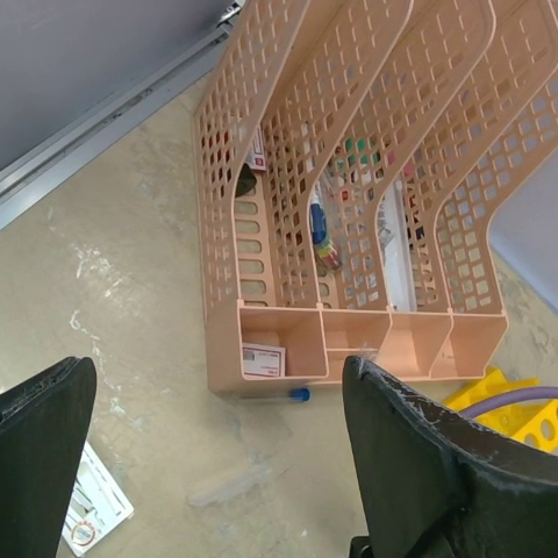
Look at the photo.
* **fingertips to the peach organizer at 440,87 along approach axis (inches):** 13.5
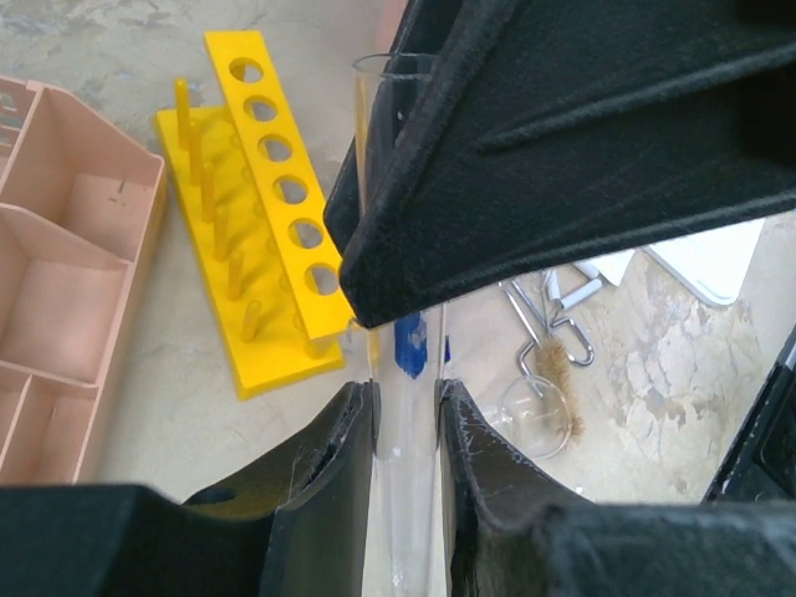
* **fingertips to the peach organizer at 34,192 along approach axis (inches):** 7.2
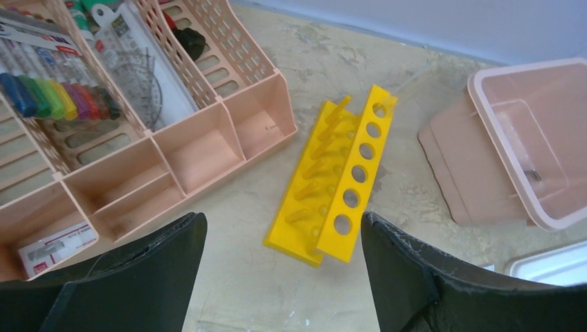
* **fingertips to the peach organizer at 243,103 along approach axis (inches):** 8.7
